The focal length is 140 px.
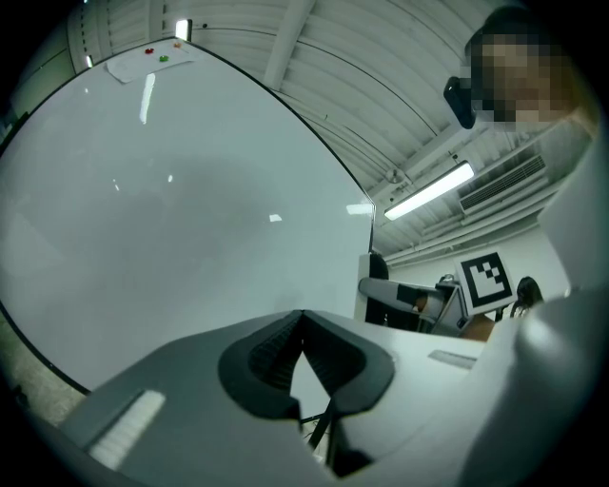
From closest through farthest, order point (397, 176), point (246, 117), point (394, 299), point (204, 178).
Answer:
point (394, 299) → point (204, 178) → point (246, 117) → point (397, 176)

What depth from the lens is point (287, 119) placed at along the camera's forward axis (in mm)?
347

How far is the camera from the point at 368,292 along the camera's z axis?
17.0 centimetres

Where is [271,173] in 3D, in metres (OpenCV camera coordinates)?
(-0.070, -0.152, 0.294)

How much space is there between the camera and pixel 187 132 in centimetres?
18.4

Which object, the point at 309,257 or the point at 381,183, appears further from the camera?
the point at 381,183

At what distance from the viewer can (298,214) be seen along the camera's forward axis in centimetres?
32.6

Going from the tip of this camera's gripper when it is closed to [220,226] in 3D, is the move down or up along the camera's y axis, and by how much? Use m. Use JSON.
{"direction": "up", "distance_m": 0.080}

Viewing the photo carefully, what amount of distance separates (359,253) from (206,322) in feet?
1.49

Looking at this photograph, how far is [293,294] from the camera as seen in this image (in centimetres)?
29.1

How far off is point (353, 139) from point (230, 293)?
1732 mm

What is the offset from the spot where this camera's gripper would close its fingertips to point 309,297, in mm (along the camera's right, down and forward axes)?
(6, 72, 207)

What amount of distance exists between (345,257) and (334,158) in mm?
345

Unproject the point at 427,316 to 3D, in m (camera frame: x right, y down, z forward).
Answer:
(0.130, 0.078, 0.113)

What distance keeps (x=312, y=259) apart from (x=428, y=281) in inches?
100.09

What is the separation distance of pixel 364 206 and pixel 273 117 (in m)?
0.45

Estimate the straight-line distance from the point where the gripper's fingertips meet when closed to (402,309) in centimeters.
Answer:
10.6

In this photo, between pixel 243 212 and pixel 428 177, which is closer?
pixel 243 212

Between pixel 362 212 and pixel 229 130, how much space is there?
1.601 feet

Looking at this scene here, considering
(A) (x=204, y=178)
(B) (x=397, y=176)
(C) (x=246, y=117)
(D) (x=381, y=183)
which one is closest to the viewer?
(A) (x=204, y=178)

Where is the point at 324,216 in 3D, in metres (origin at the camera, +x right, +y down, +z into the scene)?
(0.058, -0.072, 0.384)

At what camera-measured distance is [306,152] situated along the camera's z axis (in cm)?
37.5

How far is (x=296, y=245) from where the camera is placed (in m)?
0.31

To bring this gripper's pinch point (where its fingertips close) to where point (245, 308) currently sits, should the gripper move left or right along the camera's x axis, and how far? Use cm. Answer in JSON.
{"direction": "left", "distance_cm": 11.0}

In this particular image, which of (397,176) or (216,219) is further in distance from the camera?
(397,176)

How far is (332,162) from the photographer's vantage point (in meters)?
0.45

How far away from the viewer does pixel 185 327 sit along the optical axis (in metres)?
0.16
